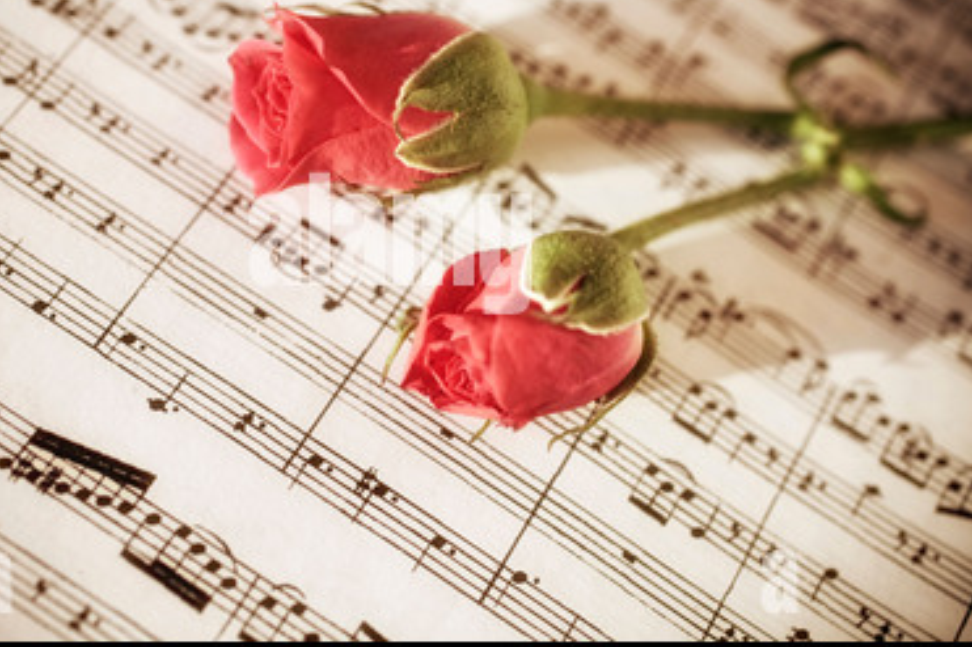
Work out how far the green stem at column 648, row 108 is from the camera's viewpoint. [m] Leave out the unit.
0.123
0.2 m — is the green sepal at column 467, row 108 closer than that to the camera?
yep
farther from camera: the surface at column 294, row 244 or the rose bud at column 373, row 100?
surface at column 294, row 244
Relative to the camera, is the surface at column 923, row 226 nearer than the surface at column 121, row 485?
nope
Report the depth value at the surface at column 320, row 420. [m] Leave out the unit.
0.111
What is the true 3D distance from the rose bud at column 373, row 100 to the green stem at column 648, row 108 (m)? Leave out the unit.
0.046
